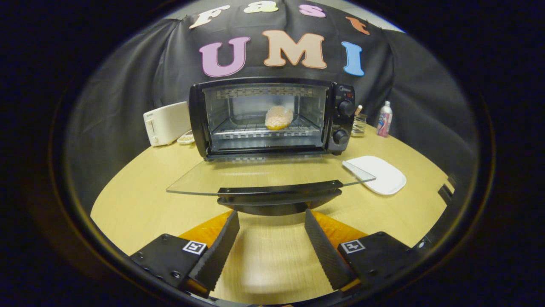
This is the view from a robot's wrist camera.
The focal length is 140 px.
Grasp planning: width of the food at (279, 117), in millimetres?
58 mm

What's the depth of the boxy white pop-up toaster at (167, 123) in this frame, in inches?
14.8 in

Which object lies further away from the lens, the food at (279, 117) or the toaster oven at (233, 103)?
the toaster oven

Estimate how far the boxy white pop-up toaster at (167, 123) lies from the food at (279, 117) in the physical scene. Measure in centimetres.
41.4 cm

